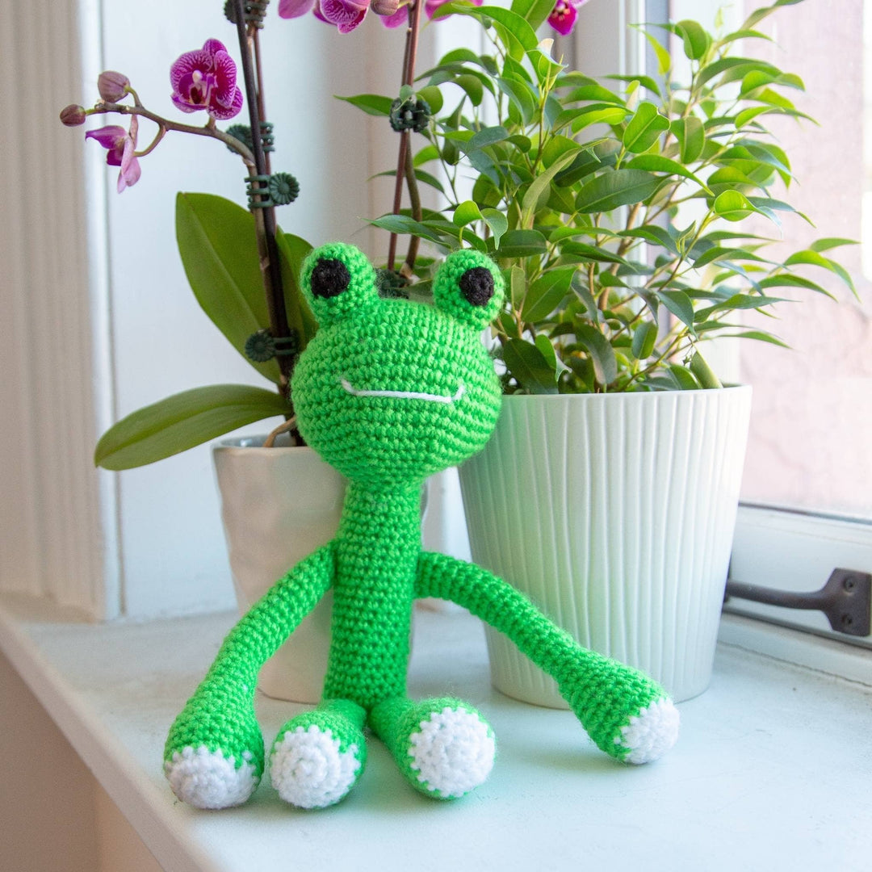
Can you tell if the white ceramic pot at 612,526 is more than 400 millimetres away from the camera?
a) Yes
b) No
a
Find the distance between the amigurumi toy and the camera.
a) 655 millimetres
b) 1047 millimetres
a
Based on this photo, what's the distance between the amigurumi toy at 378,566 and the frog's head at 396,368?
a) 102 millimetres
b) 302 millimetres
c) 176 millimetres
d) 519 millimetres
a
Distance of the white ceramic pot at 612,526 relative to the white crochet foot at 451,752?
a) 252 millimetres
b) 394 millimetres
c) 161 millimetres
c
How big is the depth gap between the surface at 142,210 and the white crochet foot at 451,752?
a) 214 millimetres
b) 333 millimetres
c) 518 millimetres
b
